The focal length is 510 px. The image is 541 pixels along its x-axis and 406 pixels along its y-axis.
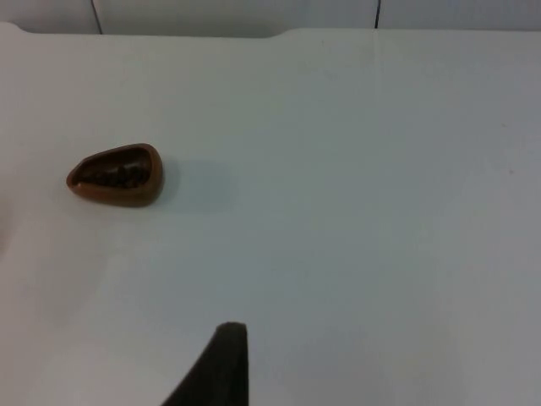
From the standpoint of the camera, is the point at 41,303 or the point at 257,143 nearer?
the point at 41,303

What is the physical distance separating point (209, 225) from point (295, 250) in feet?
0.291

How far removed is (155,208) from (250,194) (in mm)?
96

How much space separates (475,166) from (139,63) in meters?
0.433

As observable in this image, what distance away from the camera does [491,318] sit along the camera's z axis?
1.389 feet

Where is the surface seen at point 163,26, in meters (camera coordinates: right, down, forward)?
(-0.151, -0.273, 0.740)

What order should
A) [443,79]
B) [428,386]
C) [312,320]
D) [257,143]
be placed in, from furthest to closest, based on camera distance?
[443,79] → [257,143] → [312,320] → [428,386]

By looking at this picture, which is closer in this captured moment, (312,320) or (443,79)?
(312,320)

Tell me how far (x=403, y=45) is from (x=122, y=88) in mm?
368

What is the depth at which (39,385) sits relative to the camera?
1.311ft

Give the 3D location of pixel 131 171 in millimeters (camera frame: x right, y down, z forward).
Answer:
(-138, -47, 518)

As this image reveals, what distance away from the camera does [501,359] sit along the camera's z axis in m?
0.400

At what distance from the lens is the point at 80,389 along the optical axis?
1.300 ft

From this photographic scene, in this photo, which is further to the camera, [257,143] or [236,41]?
[236,41]

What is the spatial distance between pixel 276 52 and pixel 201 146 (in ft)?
0.659

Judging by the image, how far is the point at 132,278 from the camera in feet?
1.509

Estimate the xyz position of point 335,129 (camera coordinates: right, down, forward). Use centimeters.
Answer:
(7.4, -9.9, 58.1)

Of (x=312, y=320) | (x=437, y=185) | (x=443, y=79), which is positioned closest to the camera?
(x=312, y=320)

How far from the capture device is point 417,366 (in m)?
0.399

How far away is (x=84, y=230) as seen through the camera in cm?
49.7

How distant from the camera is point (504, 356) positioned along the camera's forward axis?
15.82 inches

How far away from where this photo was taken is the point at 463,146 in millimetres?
557

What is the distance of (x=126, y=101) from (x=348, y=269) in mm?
349
